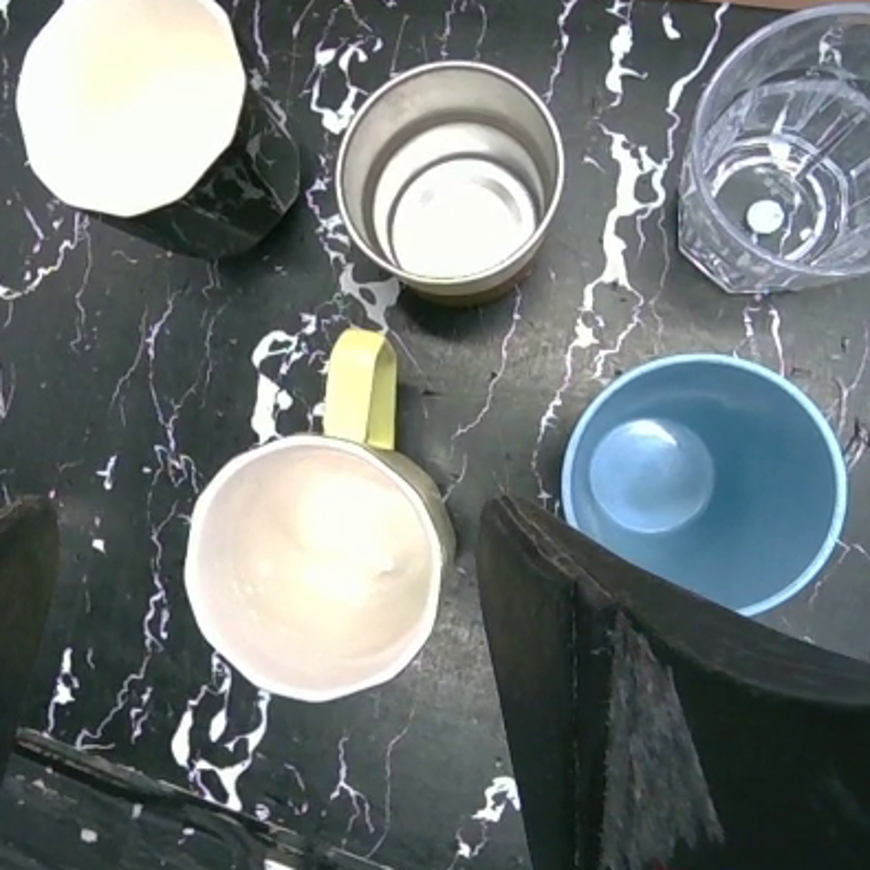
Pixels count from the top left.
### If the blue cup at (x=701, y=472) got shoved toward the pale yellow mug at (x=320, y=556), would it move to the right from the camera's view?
no

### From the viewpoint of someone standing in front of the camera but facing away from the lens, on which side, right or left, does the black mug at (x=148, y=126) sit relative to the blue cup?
left

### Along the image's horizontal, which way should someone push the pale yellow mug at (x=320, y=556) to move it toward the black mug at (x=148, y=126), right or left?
left

